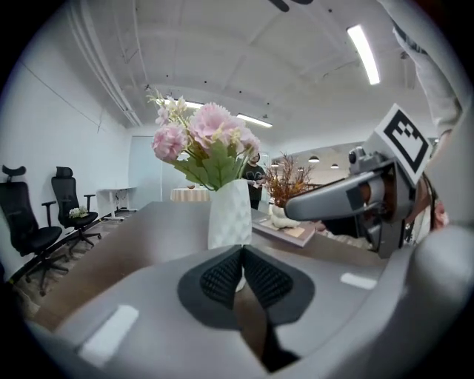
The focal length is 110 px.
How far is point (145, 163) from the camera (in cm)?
277.9
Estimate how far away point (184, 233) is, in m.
0.392
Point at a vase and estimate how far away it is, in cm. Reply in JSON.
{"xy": [231, 213], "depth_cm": 14.7}
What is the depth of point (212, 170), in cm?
15.3
